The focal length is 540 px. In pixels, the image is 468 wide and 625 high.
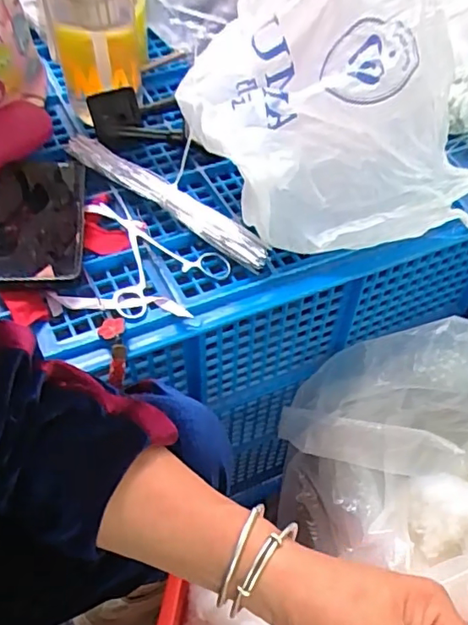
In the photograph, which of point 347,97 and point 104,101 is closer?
point 347,97

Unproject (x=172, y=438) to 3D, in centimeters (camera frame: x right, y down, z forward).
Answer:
(-4.0, 8.5, 35.0)

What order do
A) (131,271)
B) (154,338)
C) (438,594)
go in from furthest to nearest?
(131,271)
(154,338)
(438,594)

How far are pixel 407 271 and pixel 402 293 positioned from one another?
3.4 cm

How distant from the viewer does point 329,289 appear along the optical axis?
54.6 cm

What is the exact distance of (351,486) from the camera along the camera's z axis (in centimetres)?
55.3

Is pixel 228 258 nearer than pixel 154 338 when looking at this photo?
No

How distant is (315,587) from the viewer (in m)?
0.25

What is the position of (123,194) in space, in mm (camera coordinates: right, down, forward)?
(-107, -105, 578)

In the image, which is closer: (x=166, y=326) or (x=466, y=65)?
(x=166, y=326)

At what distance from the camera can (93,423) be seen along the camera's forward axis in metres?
0.33

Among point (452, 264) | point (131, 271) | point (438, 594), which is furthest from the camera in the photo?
point (452, 264)

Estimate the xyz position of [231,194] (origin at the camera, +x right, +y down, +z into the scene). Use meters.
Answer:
(-0.001, -0.111, 0.607)

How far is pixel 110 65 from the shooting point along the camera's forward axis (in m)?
0.65

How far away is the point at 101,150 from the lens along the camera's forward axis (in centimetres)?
60.5

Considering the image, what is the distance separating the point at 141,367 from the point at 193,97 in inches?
9.43

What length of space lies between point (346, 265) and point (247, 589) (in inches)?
13.29

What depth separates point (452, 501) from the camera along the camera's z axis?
1.775 ft

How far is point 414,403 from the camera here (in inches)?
22.17

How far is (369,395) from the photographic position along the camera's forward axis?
0.56m

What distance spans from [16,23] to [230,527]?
1.771 ft

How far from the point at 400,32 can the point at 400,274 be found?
0.20 metres

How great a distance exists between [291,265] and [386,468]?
0.24 metres
